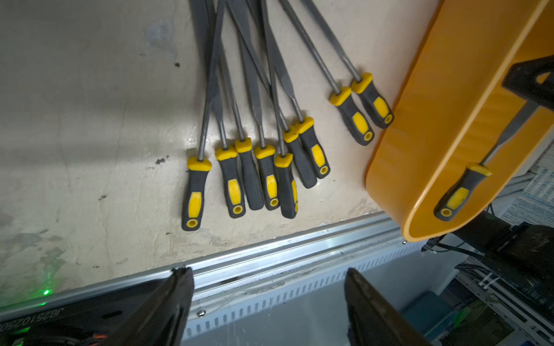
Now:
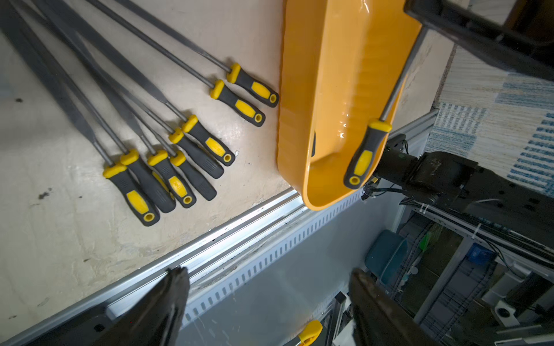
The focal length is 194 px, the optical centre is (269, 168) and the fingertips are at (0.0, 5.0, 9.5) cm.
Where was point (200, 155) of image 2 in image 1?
[303, 160]
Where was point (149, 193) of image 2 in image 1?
[248, 186]
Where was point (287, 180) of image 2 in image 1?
[379, 202]
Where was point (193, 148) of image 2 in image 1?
[300, 151]
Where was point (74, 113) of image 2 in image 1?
[216, 89]
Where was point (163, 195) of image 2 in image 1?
[257, 191]
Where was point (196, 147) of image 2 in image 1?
[303, 151]
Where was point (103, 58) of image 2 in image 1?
[257, 40]
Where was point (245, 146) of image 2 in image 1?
[337, 161]
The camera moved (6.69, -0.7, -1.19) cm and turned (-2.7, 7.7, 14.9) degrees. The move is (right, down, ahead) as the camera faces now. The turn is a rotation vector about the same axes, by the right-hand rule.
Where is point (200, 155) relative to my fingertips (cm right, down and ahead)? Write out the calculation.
Match in image 1: (303, 160)
Lens distortion: small
Without the rotation = (303, 160) rotated by (2.7, -7.7, -14.9) degrees = (273, 146)
Shift in x = 273 - 200 = 73 px
Pixels from centre = 273 - 269 = 4 px
Depth = (focal length * move right - pixels from centre * move ahead) / shift = (194 * 6.69 - 4 * (-1.19)) / 73 = (1297.86 - (-4.76)) / 73 = 1302.62 / 73 = 17.8 cm
Right of the camera = (x - centre x) * depth / focal length = (200 - 269) * 17.8 / 194 = -6.3 cm
Down from the camera = (y - centre y) * depth / focal length = (155 - 168) * 17.8 / 194 = -1.2 cm
Offset = (right, down, depth) - fingertips = (-6.3, -1.2, 17.8) - (0.0, 5.0, 9.5) = (-6.3, -6.2, 8.3) cm
Between the fingers? no
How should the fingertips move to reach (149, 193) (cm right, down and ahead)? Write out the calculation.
Match in image 1: (248, 186)
Lens distortion: small
Without the rotation = (248, 186) rotated by (2.7, -7.7, -14.9) degrees = (226, 185)
Shift in x = 226 - 149 = 77 px
Pixels from centre = 226 - 269 = -43 px
Depth = (focal length * move right - pixels from centre * move ahead) / shift = (194 * 6.69 - (-43) * (-1.19)) / 77 = (1297.86 - 51.17) / 77 = 1246.69 / 77 = 16.2 cm
Right of the camera ~ -10.0 cm
Down from the camera ~ 1.9 cm
Offset = (right, down, depth) - fingertips = (-10.0, 1.9, 16.2) - (0.0, 5.0, 9.5) = (-10.0, -3.1, 6.7) cm
Between the fingers? no
